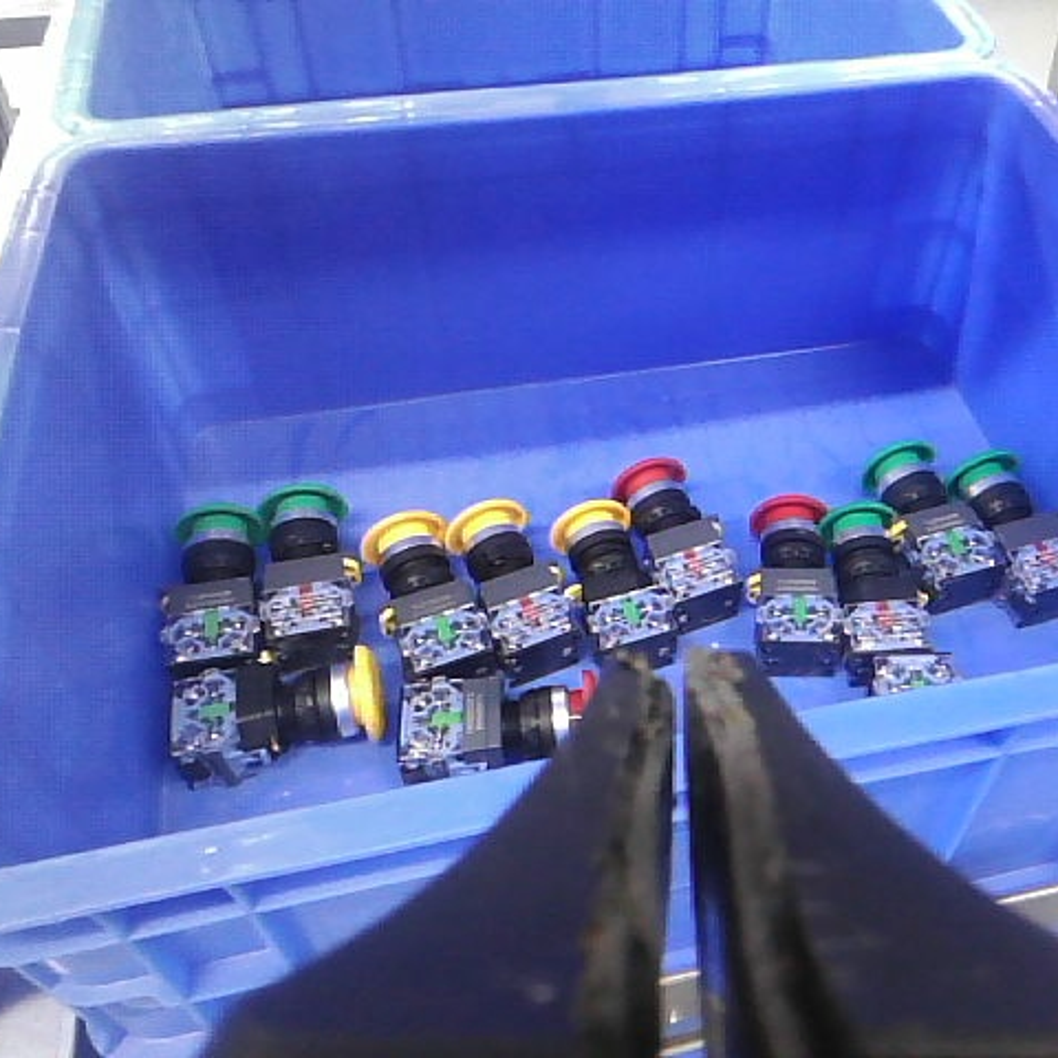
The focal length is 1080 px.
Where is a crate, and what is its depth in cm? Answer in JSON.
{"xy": [146, 56], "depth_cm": 56.7}
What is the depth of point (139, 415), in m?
0.464
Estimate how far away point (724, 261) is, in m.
0.544
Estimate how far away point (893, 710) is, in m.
0.280
